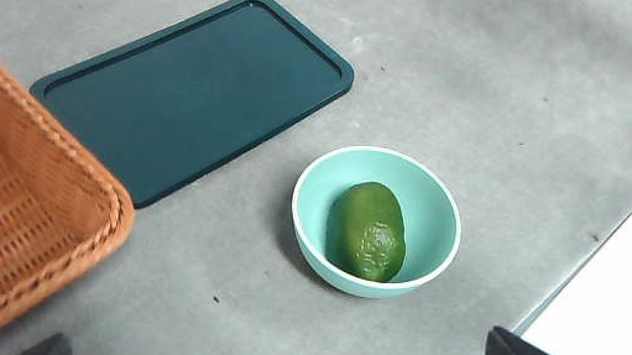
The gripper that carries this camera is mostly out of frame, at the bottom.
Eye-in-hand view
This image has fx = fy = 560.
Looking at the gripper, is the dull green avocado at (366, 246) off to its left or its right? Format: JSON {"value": "right"}
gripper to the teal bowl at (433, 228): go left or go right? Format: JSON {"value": "right"}
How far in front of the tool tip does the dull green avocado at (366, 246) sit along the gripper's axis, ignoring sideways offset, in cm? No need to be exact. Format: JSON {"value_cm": 26}
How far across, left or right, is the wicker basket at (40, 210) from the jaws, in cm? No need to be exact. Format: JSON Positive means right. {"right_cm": -18}
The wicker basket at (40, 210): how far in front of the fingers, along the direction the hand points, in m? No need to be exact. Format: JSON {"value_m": 0.29}
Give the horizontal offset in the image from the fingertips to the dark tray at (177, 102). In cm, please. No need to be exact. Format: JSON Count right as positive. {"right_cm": -9}
